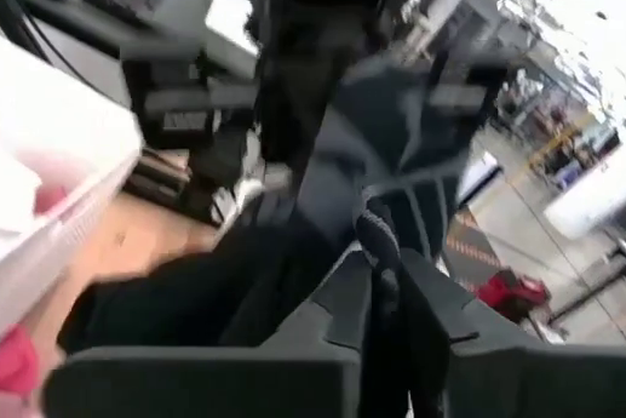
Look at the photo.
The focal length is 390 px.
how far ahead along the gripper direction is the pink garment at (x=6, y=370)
~19.1 centimetres
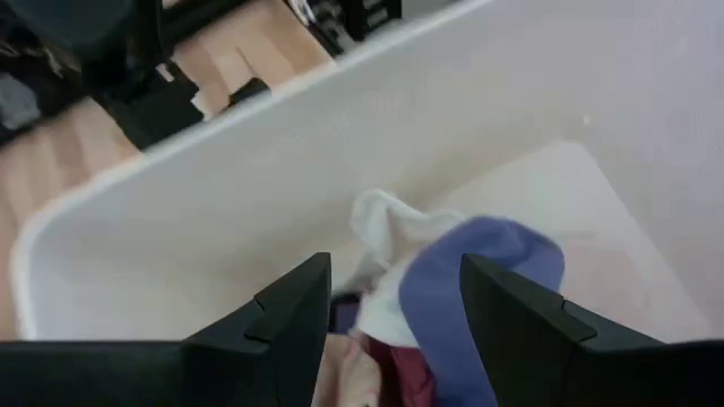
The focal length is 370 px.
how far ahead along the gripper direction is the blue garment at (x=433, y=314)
~5.2 centimetres
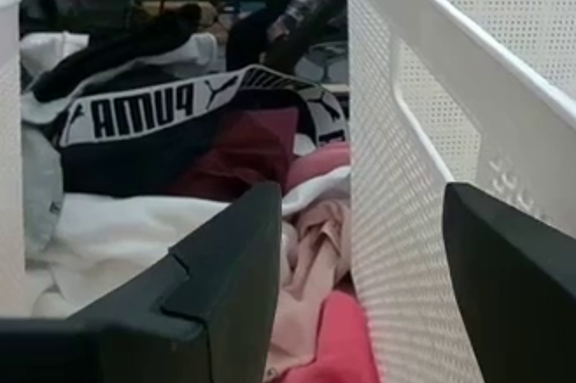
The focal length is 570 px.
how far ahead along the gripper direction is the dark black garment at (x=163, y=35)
~39.2 centimetres
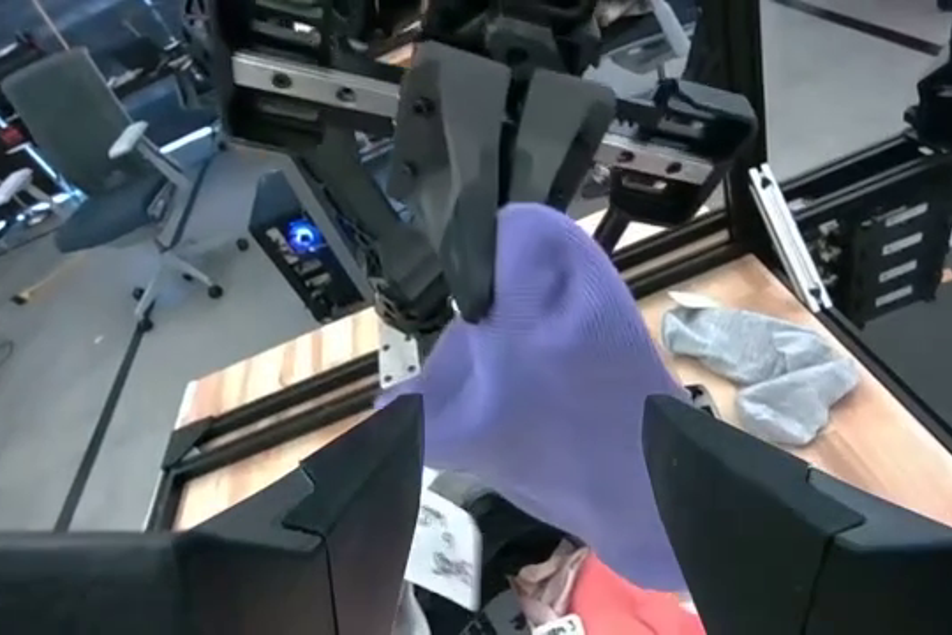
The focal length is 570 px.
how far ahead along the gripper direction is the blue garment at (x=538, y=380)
~3.9 centimetres
